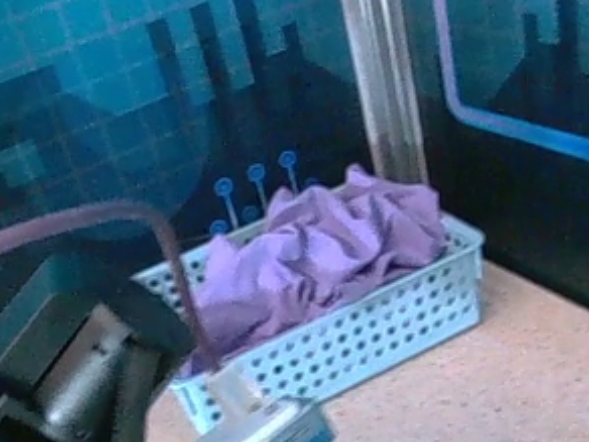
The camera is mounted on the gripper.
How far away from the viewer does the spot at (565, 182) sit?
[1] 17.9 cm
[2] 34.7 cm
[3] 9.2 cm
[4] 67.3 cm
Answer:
4
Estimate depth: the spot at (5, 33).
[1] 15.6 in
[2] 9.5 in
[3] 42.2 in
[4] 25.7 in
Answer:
4
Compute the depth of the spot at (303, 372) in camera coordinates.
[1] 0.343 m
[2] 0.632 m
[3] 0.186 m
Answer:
2
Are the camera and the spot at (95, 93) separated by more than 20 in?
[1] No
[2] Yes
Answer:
2
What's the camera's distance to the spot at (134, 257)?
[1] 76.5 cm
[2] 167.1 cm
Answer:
1
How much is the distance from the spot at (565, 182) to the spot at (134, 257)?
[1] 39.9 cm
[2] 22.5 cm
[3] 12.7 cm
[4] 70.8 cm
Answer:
1
